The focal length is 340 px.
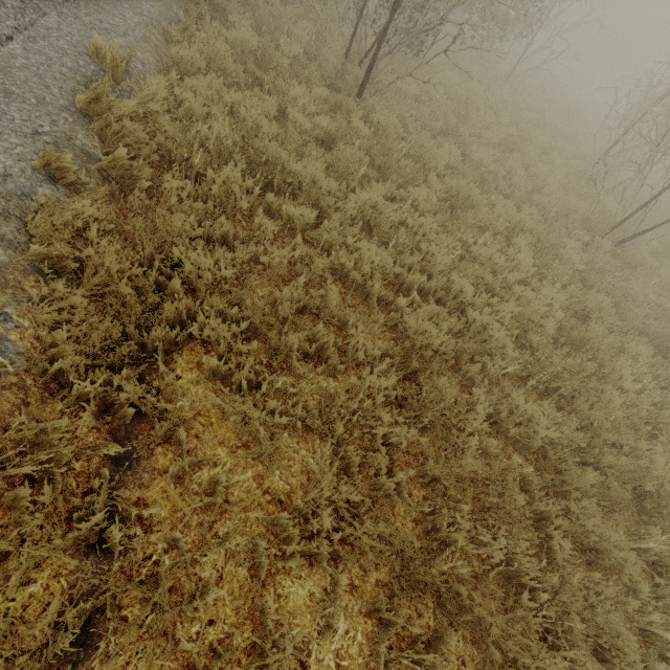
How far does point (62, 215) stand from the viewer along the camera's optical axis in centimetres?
270

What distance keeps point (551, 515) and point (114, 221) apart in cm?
533

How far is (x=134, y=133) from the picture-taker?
379 cm

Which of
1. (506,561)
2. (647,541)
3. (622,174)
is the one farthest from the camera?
(622,174)

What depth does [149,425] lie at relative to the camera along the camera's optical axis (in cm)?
273

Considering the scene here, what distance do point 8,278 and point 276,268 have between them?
230cm

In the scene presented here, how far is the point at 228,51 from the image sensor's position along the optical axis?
5.61 meters

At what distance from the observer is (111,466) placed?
2.49m

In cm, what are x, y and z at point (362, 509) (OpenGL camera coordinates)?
(22, -141, -270)

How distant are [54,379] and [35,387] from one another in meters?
0.13

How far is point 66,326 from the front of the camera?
2588mm

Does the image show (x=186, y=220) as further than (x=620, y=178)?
No

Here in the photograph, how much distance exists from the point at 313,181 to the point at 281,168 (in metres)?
0.55

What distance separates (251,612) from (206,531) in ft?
2.08

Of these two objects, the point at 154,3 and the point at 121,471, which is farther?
the point at 154,3

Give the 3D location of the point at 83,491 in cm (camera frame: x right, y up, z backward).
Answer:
(-176, -109, -234)

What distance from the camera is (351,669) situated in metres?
2.38

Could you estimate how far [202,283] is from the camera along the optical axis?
315cm

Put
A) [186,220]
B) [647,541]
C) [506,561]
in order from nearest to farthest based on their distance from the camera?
[506,561], [186,220], [647,541]

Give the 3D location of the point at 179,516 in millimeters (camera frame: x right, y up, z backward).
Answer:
(-1148, -1342, -2475)

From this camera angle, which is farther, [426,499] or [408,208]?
[408,208]

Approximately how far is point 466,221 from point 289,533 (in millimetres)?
5582

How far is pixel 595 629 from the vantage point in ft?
9.29
